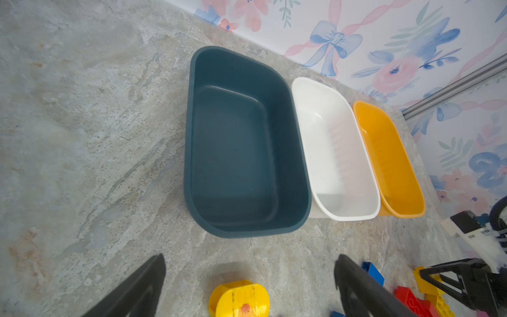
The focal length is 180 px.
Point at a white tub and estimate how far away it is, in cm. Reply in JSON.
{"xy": [346, 196], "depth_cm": 35.7}
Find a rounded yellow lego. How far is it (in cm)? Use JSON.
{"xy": [240, 298], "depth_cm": 19.1}
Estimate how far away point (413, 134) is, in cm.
71.3
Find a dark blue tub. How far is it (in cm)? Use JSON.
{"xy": [249, 196], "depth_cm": 26.8}
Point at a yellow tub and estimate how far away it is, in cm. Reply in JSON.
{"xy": [402, 197], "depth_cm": 41.0}
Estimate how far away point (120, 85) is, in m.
0.243
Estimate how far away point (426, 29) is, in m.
0.449
